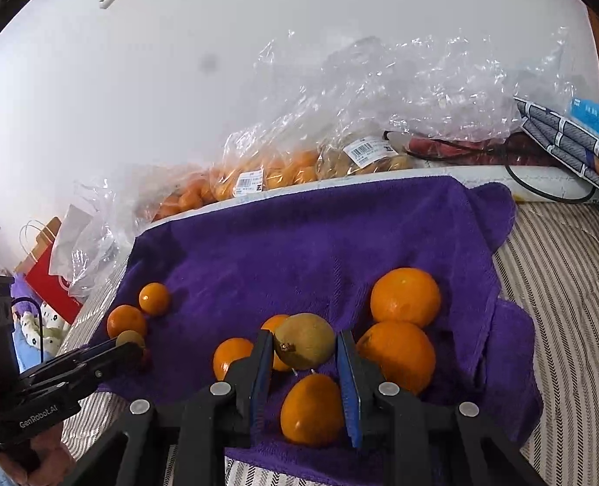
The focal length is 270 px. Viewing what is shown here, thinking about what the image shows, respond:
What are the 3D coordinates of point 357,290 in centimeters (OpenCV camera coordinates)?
(3.9, 3.2, 17.6)

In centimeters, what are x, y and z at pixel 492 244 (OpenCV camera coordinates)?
(14.6, -0.3, 16.6)

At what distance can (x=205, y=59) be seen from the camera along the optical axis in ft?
1.092

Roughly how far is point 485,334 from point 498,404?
35 millimetres

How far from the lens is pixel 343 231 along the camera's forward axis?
229 millimetres

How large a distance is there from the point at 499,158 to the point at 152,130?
54.1cm

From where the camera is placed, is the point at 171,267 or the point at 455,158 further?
the point at 171,267

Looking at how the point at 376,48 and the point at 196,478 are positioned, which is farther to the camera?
the point at 376,48

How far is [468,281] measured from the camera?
125 millimetres

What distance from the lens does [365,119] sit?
290mm

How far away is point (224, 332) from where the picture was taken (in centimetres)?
19.2

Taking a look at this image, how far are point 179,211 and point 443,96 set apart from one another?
398 millimetres

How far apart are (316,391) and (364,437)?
55mm

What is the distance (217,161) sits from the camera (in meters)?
0.427

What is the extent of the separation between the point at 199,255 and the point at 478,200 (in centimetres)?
28.5

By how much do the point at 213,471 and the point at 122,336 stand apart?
0.566ft

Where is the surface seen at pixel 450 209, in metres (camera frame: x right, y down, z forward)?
(0.109, -0.027, 0.173)

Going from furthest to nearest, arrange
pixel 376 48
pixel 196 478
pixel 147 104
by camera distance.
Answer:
1. pixel 147 104
2. pixel 376 48
3. pixel 196 478

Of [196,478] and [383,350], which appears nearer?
[196,478]

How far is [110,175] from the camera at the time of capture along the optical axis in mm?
296

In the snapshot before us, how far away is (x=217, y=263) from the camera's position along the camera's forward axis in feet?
0.873

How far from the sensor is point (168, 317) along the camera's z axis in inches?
9.04

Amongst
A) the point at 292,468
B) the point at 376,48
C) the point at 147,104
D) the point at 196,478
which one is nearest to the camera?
the point at 196,478
